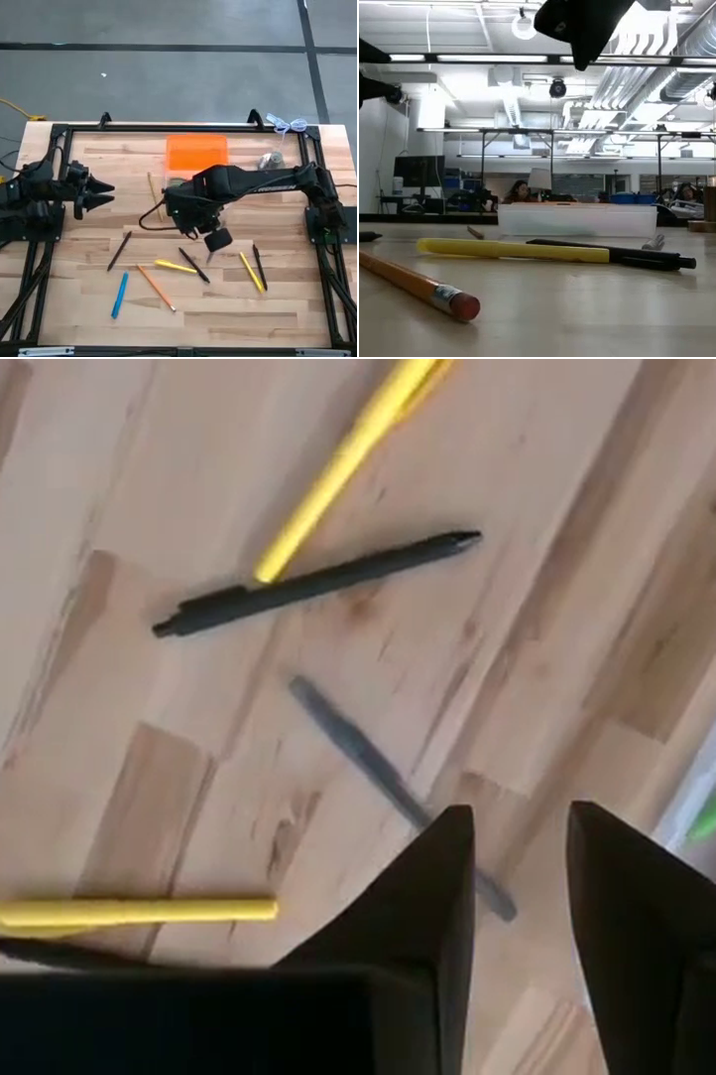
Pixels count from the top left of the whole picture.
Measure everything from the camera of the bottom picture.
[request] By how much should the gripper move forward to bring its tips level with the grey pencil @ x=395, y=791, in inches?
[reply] Estimated 6.6 in.
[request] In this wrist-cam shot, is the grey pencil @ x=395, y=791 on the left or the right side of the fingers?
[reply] For the grey pencil @ x=395, y=791, it's left.
